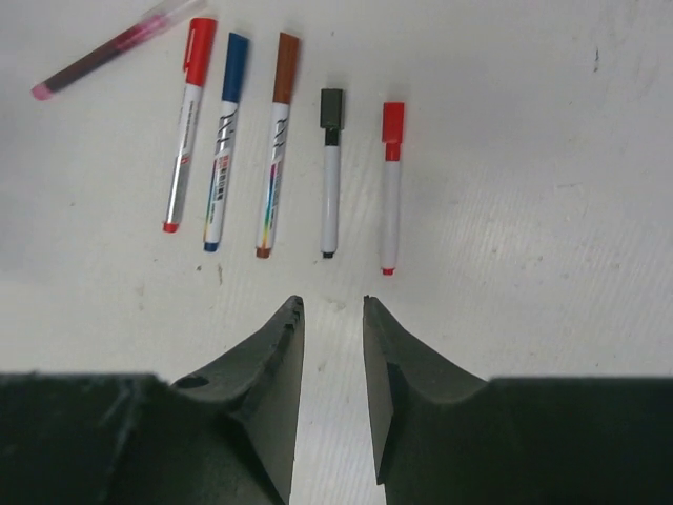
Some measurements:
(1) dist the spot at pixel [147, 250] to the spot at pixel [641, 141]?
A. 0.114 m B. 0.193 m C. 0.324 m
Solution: C
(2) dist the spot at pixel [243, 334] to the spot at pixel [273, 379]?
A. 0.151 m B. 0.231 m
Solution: B
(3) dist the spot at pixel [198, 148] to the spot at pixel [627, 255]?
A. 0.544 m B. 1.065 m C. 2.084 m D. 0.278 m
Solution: D
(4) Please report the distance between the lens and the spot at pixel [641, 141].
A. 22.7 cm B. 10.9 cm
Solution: A
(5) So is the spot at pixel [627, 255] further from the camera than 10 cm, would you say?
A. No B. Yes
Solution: B
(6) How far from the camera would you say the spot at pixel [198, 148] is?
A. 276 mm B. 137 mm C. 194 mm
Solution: A
